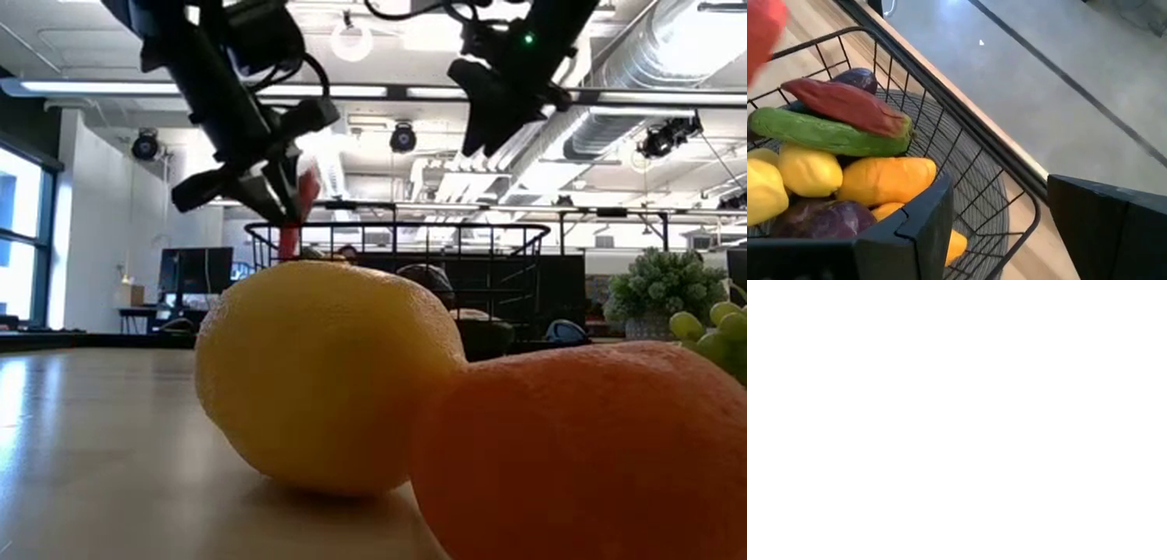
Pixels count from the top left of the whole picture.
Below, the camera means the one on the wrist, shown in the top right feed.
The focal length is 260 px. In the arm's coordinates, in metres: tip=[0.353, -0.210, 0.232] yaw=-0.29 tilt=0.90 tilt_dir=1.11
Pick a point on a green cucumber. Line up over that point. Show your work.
Green cucumber: pixel (825, 133)
Where the gripper would land: (945, 251)
Gap right in the image ≈ -0.136 m
Gap up in the image ≈ 0.093 m
Image right, in the arm's axes = (cos(yaw), sin(yaw)) = (cos(-0.29), sin(-0.29)) = (0.958, -0.286)
Image up, in the arm's axes = (-sin(yaw), cos(yaw)) = (0.286, 0.958)
Move = gap right × image right + gap up × image up = -0.136 × (0.958, -0.286) + 0.093 × (0.286, 0.958) = (-0.104, 0.128) m
Target = tip + move = (0.353, -0.210) + (-0.104, 0.128) = (0.249, -0.082) m
Length of the move = √((-0.104)² + 0.128²) = 0.165 m
Lined up before moving (within 0.02 m)? 0.165 ≥ 0.02, so no
